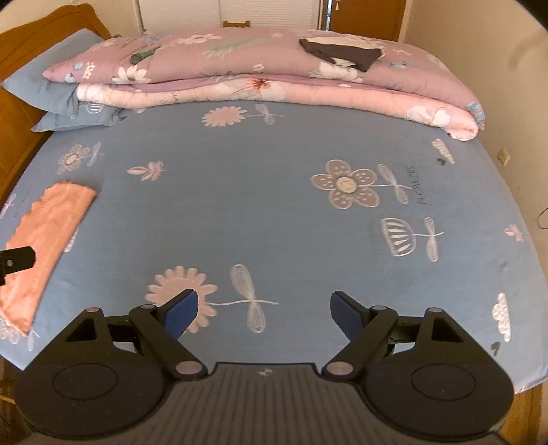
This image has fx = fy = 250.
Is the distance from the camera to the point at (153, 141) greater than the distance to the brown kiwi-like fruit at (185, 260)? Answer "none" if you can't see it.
none
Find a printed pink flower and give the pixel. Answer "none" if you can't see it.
(171, 284)
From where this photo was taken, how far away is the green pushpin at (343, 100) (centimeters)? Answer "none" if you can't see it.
none
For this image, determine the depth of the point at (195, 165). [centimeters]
65.4
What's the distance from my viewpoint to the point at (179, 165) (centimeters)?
65.7
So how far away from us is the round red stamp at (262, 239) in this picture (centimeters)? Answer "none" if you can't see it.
none
